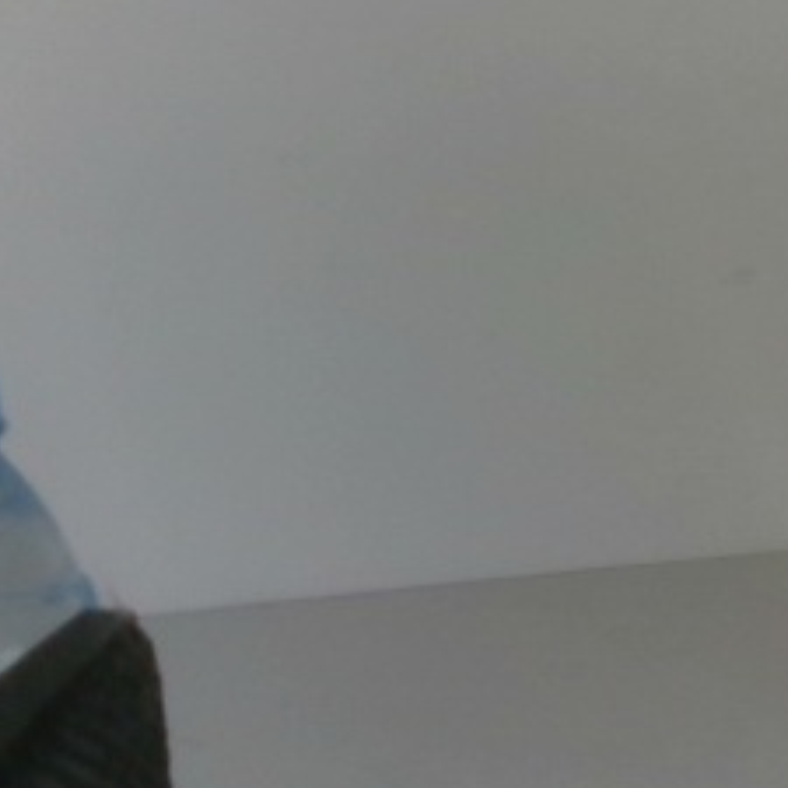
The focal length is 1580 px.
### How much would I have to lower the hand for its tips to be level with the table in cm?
around 21 centimetres

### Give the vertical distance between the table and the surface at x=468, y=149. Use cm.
around 17 centimetres

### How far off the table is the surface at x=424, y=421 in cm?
around 7 centimetres

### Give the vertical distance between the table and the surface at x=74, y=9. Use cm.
around 22 centimetres

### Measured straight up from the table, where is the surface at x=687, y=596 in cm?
around 0 centimetres

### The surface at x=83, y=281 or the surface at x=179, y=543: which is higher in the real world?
the surface at x=83, y=281

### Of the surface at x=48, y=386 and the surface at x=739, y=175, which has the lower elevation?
the surface at x=48, y=386

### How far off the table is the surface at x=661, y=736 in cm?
around 0 centimetres

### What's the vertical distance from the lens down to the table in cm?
around 27 centimetres

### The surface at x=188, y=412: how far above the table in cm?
around 8 centimetres

